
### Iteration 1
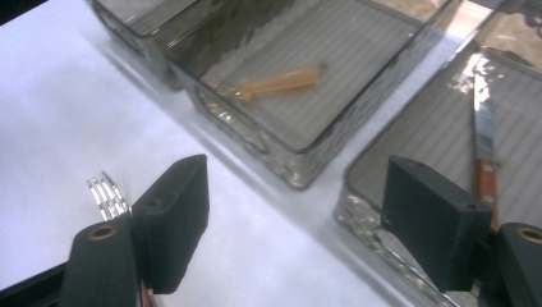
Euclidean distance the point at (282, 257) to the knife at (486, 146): 20.5 cm
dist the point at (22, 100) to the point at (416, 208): 41.8 cm

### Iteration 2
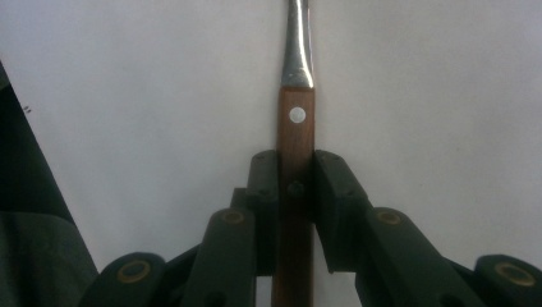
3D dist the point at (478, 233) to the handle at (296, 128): 8.9 cm
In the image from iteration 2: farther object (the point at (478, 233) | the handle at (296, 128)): The point at (478, 233)

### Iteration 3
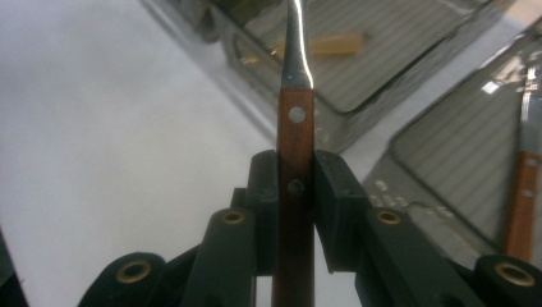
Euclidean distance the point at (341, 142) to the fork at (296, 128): 12.7 cm
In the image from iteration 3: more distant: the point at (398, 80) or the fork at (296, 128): The point at (398, 80)
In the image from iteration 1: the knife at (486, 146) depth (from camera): 24.5 cm
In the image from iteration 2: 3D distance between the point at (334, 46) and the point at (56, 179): 12.5 cm
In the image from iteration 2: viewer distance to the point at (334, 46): 10.8 cm
